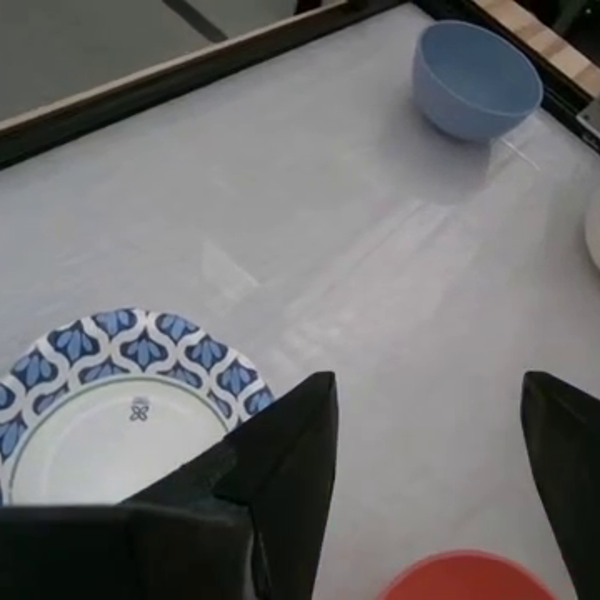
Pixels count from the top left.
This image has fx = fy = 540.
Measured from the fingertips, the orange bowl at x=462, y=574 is 10.7 in away.
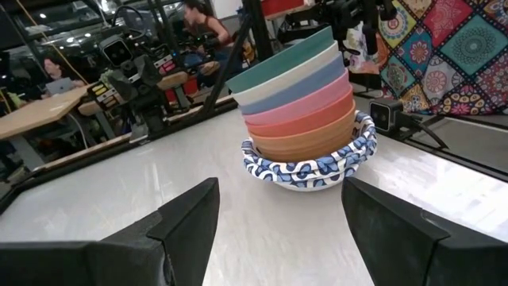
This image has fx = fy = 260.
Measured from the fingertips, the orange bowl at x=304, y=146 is 8.8 in away.
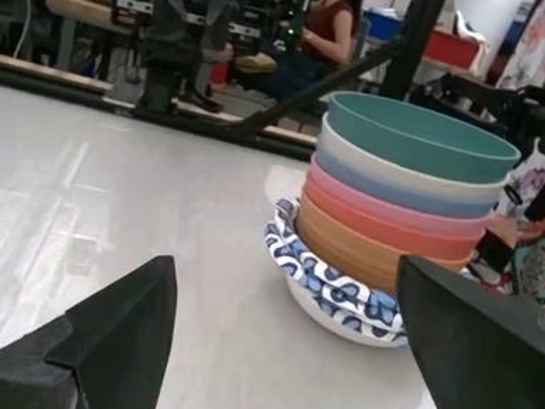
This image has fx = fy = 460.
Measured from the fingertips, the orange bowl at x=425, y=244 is 10.0 in away.
